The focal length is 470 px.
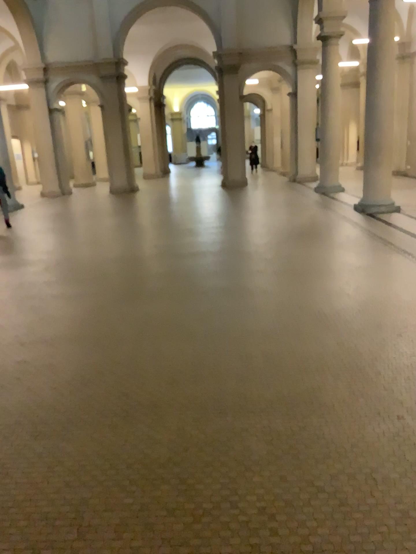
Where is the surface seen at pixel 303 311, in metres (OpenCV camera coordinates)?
(0.88, 0.37, 4.25)

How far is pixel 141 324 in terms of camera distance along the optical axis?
4.16 meters

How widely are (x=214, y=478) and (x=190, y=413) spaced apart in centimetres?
59

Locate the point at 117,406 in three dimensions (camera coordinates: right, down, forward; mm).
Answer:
(-553, 836, 2861)

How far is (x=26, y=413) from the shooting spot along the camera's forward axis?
2.86 meters

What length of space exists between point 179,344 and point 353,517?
202 cm

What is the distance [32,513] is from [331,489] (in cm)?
133

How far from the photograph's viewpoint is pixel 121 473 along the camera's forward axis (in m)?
2.25

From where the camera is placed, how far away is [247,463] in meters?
2.28

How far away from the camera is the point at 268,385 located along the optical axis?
302cm

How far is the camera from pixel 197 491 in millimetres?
2109

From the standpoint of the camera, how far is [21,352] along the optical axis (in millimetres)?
3725

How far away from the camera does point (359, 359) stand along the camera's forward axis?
10.8 feet

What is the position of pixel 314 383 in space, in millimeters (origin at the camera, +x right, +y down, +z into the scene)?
(692, 726, 3010)

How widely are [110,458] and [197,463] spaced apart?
449mm

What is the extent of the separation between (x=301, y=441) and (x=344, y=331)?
1.55 metres

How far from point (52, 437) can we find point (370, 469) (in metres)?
1.68

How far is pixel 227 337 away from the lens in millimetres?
3797
